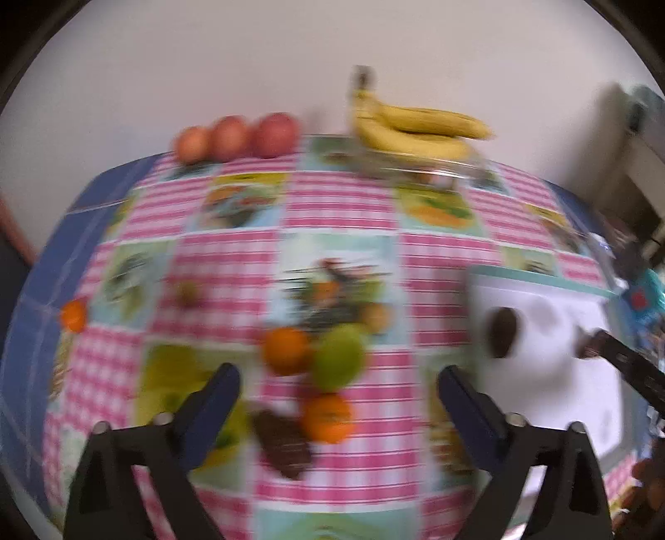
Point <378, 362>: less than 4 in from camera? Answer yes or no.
No.
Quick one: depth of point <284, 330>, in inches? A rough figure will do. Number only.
7
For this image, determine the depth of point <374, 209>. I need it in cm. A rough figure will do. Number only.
27
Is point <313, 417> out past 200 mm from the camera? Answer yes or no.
No.
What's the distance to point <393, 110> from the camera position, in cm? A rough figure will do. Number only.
26
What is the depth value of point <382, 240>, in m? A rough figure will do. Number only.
0.25
